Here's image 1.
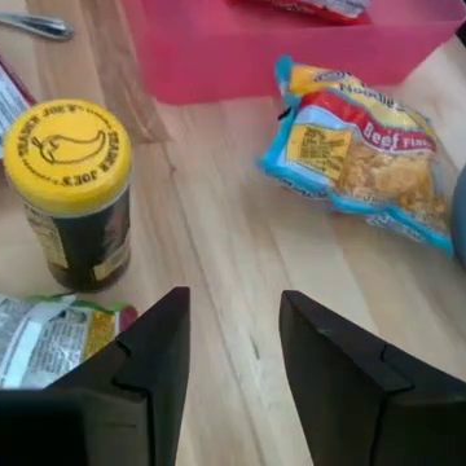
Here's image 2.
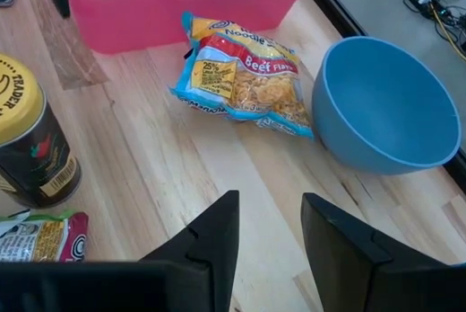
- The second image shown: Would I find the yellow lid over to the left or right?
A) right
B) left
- B)
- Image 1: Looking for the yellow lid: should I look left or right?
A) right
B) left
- B)
